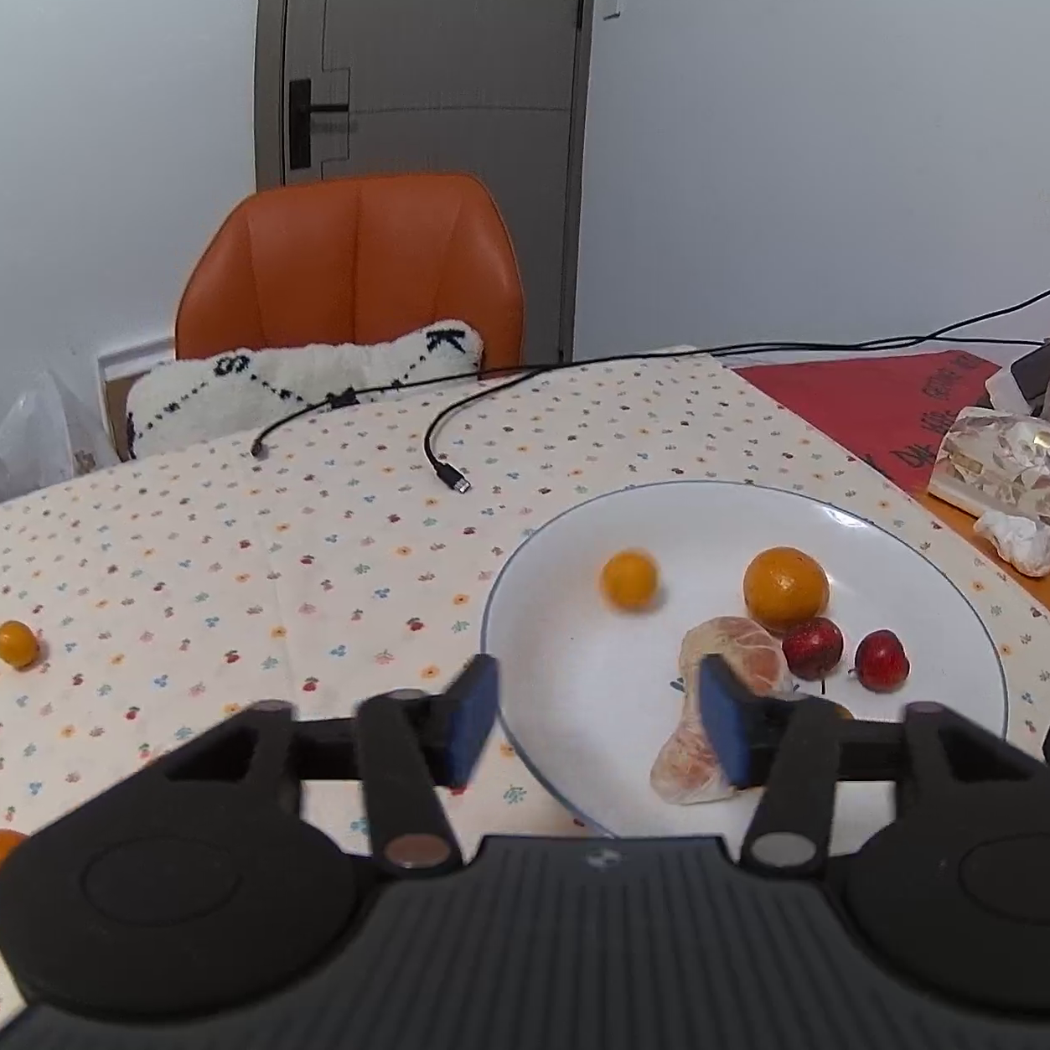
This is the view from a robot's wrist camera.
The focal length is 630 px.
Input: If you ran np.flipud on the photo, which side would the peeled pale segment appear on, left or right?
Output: right
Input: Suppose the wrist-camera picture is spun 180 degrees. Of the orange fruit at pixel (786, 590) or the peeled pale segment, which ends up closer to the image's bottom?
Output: the orange fruit
